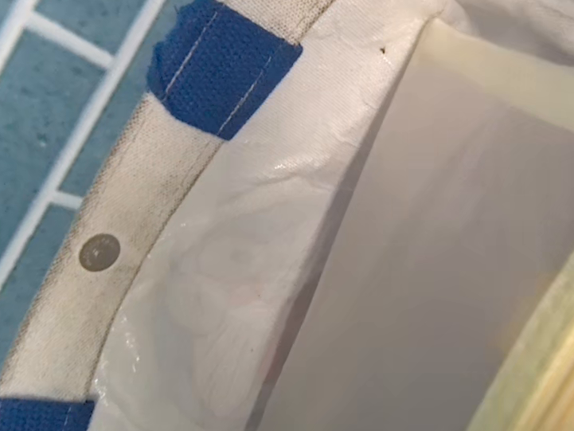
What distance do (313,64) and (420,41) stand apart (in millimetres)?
38

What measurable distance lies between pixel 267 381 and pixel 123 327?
0.077 meters

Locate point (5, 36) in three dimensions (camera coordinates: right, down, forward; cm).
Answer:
(-10.2, -6.2, 20.6)

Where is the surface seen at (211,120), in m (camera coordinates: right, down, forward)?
(-0.024, -0.029, 0.177)

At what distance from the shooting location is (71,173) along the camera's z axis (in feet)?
0.814

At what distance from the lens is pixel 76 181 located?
9.91 inches

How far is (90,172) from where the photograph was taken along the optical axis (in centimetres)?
25.2

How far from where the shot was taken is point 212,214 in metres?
0.201

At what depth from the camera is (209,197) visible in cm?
19.7

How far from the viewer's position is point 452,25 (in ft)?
0.577

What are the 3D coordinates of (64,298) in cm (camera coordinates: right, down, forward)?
(-7.4, 2.6, 19.2)

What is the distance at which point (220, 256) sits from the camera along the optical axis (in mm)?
214

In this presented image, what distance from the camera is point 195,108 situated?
17.3 centimetres

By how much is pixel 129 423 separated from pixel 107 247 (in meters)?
0.067

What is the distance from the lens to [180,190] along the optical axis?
19.1cm
